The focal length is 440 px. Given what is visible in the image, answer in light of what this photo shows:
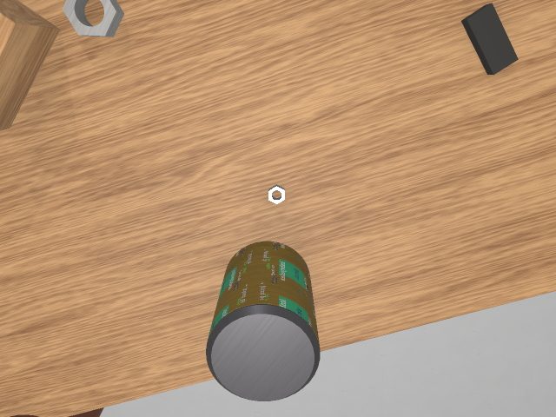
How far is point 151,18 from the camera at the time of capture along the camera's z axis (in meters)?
0.322

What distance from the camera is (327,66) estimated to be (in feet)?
1.088

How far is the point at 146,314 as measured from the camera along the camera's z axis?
40.0 centimetres

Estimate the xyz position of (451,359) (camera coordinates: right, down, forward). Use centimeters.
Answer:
(55.2, 48.0, 141.5)

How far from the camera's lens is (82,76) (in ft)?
1.099

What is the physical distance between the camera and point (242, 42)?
32.7 centimetres

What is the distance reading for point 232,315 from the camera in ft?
0.907

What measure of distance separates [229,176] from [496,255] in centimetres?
23.6

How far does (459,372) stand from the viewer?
1431 millimetres

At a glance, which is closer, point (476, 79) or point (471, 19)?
point (471, 19)

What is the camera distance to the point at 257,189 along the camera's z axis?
0.362 m

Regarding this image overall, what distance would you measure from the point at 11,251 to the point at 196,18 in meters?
0.250

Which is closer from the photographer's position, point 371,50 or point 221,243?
point 371,50

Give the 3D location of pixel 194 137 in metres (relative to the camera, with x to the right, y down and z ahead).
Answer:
(-0.066, -0.056, 0.349)

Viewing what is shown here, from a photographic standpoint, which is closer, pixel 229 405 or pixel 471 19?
pixel 471 19

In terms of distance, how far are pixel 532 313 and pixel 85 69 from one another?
1444mm

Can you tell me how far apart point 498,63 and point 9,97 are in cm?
35.1

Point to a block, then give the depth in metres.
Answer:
(489, 39), 0.315 metres

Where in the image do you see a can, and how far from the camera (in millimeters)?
(264, 325), 276 millimeters

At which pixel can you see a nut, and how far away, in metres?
[274, 199], 0.360 metres
